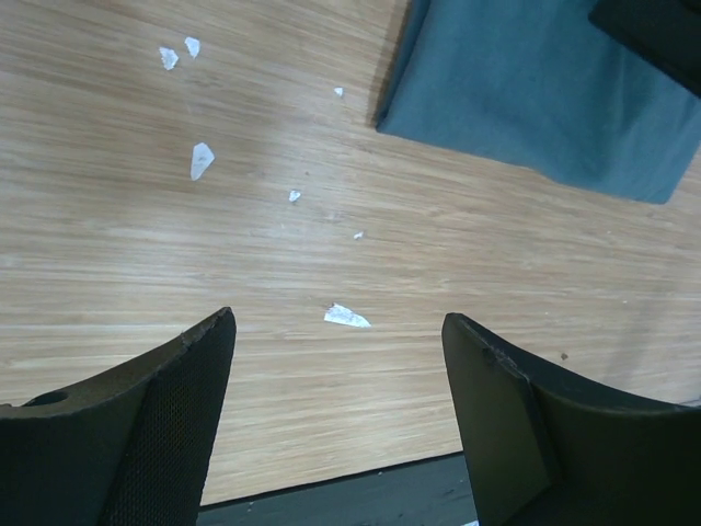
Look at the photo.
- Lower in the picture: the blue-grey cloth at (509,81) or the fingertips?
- the fingertips
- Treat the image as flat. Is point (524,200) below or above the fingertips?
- above
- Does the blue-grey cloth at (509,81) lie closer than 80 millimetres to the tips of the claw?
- no
